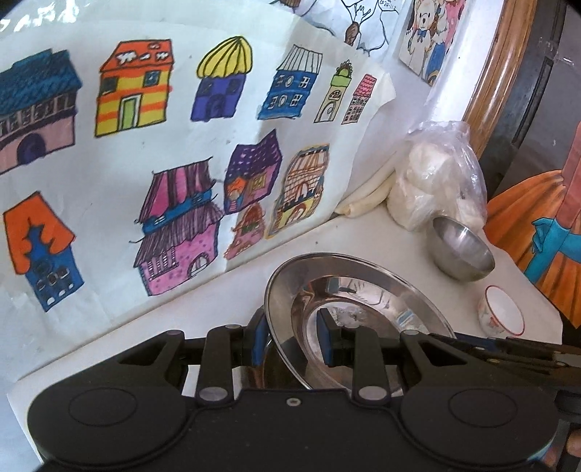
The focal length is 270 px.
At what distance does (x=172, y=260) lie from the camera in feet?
0.645

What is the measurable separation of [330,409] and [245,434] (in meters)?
0.020

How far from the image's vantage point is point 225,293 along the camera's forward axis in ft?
0.779

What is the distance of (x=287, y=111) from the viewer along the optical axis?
191 mm

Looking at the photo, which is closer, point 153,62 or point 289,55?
point 153,62

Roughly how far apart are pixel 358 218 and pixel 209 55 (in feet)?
1.044

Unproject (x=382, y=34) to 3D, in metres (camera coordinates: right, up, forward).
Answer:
(0.092, 0.221, 0.202)

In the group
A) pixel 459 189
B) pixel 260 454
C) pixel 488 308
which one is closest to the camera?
pixel 260 454

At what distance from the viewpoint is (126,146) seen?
11.4cm

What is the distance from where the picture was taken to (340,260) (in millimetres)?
207

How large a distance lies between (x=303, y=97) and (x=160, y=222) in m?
0.144

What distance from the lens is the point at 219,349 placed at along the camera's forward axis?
83 mm

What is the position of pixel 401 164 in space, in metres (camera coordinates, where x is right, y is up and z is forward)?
(0.172, 0.137, 0.392)

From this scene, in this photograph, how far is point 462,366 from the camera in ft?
0.204

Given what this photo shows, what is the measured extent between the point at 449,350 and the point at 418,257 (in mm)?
328

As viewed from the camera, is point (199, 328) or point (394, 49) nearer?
point (199, 328)

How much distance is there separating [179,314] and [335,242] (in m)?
0.206

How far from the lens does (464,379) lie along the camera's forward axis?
5.6 cm

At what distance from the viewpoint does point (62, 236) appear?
10.9cm

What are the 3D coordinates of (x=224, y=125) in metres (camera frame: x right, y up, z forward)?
(-0.044, 0.080, 0.156)

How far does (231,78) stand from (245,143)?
0.052 m

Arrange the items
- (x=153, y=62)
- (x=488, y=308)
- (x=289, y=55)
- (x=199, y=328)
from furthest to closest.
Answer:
1. (x=488, y=308)
2. (x=199, y=328)
3. (x=289, y=55)
4. (x=153, y=62)

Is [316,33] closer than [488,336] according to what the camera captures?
Yes
